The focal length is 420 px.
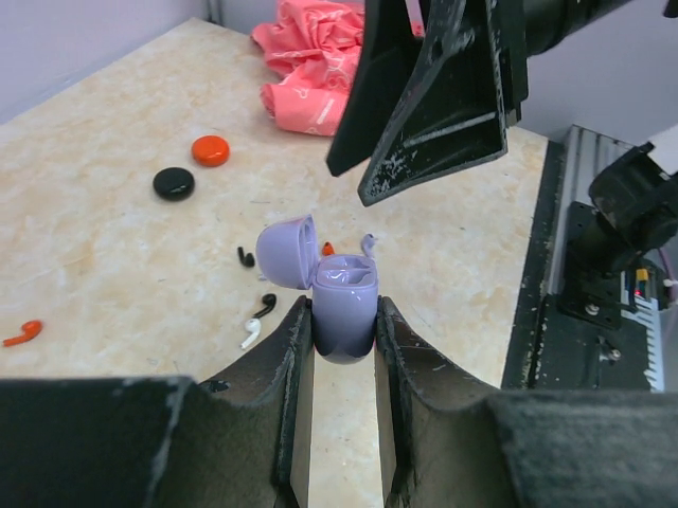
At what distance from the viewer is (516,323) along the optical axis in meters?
0.463

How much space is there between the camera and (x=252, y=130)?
0.606 metres

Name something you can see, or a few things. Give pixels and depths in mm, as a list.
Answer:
- orange disc (210, 149): 542 mm
- black disc (173, 183): 498 mm

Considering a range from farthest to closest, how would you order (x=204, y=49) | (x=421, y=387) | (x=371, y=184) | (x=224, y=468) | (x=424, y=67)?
1. (x=204, y=49)
2. (x=371, y=184)
3. (x=424, y=67)
4. (x=421, y=387)
5. (x=224, y=468)

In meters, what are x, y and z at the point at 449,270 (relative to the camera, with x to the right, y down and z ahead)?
(0.125, 0.019, 0.490)

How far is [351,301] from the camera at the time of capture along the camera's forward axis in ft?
0.393

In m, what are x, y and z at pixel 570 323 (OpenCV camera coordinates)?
(0.253, 0.077, 0.460)

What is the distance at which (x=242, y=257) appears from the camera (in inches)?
18.11

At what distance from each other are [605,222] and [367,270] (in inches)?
17.35

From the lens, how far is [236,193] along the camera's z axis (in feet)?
1.723

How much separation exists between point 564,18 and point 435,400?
8.95 inches

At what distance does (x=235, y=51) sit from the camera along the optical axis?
2.427 feet

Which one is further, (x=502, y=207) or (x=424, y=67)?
(x=502, y=207)

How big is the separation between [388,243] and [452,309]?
0.360 ft

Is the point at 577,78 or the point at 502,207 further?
the point at 577,78

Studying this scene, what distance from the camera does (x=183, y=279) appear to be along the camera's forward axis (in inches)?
17.26

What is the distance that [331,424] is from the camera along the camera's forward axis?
366 mm

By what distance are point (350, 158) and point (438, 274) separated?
265 millimetres
